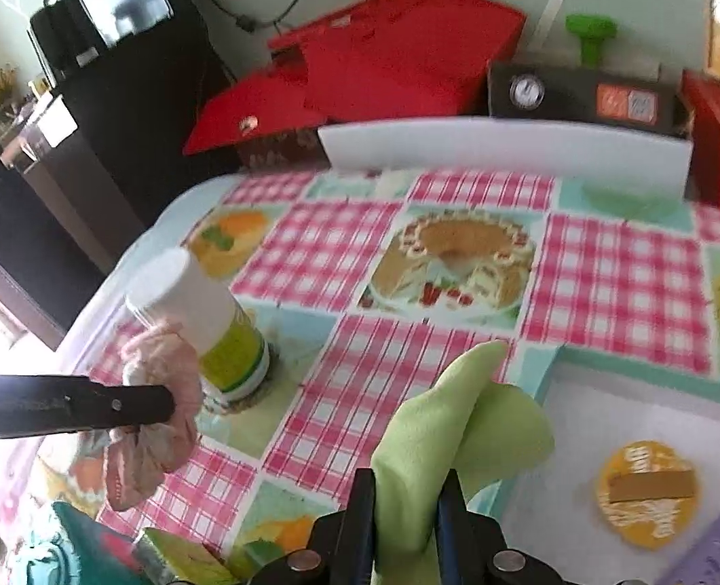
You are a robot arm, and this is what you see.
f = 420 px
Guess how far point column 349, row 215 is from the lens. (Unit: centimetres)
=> Close to 37.2 cm.
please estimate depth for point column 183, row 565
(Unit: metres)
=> It's 0.157 m away.
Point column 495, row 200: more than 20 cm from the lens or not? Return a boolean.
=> true
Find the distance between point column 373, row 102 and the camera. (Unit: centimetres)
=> Maybe 43.2 cm.
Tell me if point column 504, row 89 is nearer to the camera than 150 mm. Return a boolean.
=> false
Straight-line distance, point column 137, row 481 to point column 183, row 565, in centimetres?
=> I'd say 4.7 cm.
